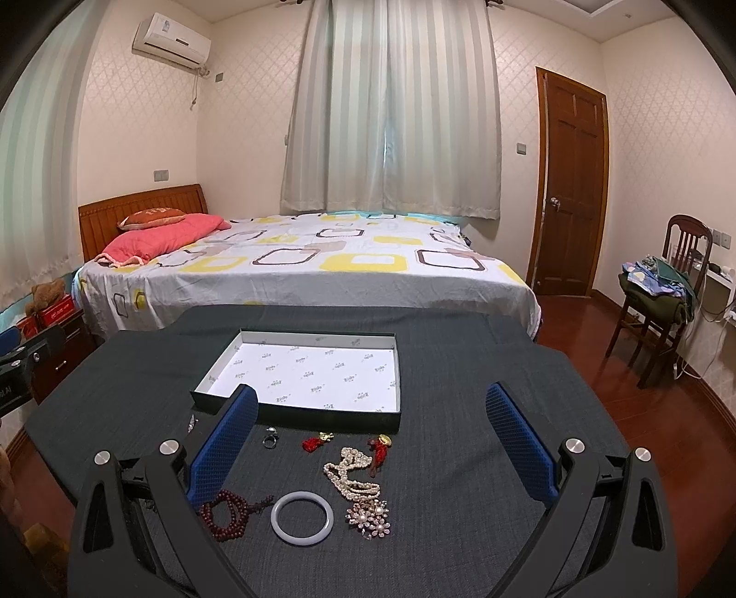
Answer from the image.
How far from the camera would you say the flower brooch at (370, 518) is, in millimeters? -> 235 mm.
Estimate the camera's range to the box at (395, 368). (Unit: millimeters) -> 472 mm.
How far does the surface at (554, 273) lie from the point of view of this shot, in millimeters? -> 2085 mm.
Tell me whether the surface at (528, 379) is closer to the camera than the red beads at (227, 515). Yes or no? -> No.
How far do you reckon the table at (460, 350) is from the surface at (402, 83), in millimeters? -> 1959 mm.
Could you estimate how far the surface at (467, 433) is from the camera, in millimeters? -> 349 mm.
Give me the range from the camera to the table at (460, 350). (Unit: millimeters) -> 548 mm.
